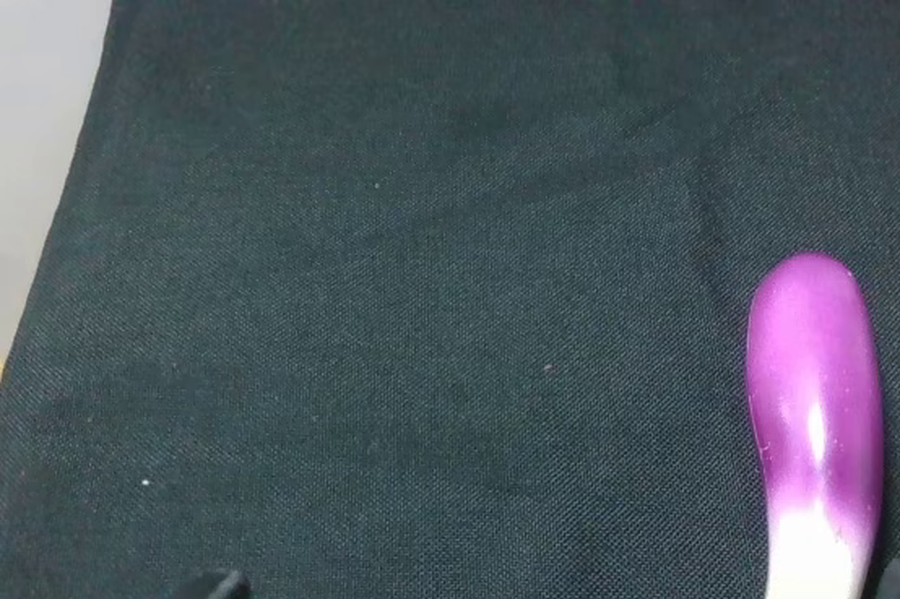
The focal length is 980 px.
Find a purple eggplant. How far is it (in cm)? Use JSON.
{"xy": [814, 382], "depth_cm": 36.9}
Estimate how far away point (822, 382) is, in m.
0.368
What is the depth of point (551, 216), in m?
0.466
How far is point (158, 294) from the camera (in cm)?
44.7
